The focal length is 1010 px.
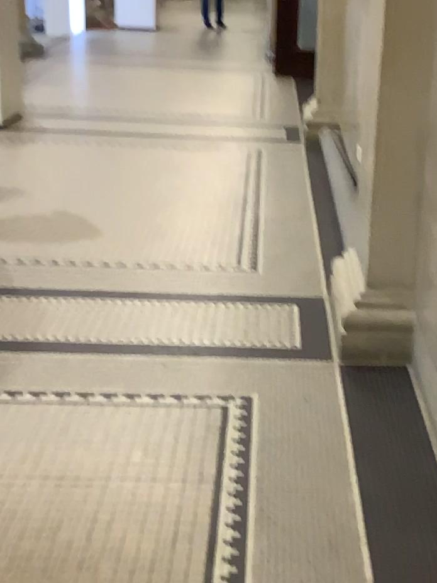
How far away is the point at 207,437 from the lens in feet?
10.6

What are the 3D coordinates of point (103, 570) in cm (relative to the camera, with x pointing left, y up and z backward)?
(29, -70, -255)

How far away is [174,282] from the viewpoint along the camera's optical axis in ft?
14.9

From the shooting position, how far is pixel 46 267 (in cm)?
475

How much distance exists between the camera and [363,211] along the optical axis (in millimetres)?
3727

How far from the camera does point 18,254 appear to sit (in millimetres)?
4950

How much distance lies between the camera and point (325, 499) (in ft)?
9.45

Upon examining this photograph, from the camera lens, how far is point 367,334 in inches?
149

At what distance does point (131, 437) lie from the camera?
10.6 ft

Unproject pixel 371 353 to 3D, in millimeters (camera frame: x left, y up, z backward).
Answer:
(-581, -234, -3774)

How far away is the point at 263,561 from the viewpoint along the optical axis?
8.52ft
